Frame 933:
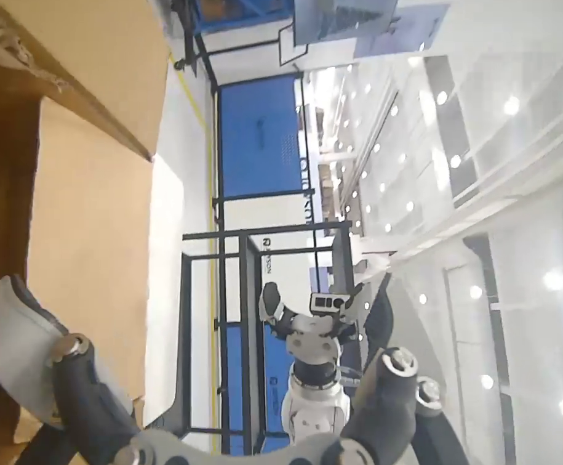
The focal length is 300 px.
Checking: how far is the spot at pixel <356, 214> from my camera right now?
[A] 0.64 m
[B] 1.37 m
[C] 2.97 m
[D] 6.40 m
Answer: D
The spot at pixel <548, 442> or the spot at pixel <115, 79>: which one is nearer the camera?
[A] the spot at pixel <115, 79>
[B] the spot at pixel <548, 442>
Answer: A
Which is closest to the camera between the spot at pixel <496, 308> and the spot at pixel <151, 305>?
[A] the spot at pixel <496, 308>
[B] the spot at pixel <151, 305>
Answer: B
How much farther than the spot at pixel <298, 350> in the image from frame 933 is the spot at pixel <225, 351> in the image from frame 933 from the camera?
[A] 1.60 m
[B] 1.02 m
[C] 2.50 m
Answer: C
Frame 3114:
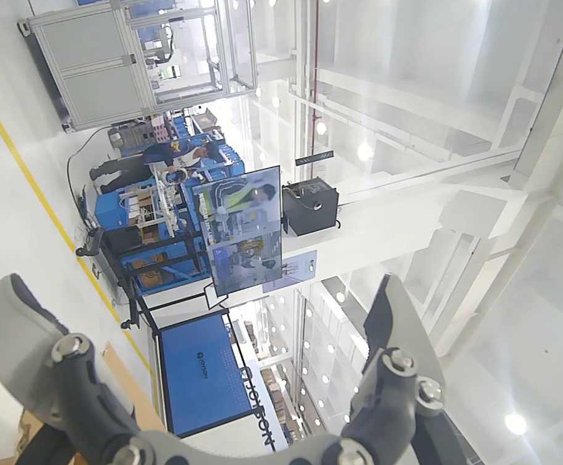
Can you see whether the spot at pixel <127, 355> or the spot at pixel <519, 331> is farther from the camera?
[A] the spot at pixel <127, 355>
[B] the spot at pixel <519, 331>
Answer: B
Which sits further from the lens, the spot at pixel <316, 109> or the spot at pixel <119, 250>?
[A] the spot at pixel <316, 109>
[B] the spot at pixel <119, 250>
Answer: A
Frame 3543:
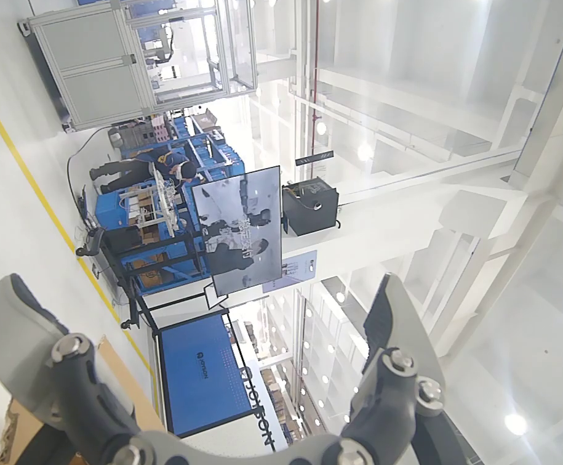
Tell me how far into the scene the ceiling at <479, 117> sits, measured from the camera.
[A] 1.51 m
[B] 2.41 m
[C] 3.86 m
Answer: C
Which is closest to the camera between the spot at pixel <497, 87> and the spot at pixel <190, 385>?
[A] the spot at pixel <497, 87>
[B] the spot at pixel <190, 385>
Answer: B
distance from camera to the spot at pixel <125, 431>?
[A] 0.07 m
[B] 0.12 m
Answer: A
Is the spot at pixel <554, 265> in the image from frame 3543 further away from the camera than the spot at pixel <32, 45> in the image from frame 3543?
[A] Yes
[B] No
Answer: A
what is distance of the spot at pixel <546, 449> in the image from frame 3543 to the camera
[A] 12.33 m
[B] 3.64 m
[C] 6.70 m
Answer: B
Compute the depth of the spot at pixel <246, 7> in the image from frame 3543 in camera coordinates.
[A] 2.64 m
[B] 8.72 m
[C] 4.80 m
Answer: A
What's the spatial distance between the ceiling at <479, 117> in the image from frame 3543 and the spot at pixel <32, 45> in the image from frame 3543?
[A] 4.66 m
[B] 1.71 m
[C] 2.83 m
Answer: A
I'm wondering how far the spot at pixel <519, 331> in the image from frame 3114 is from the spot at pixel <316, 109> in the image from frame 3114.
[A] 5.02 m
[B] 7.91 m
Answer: A
